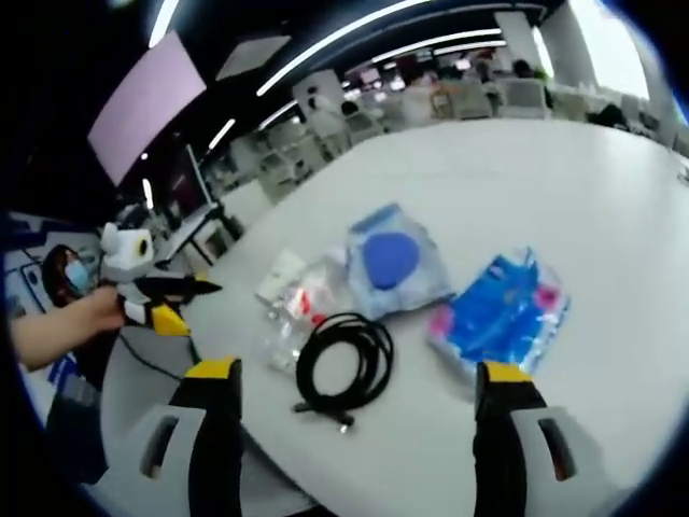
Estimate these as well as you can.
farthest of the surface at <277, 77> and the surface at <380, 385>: the surface at <277, 77>
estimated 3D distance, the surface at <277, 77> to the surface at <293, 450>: 5644mm
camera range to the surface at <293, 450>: 162mm
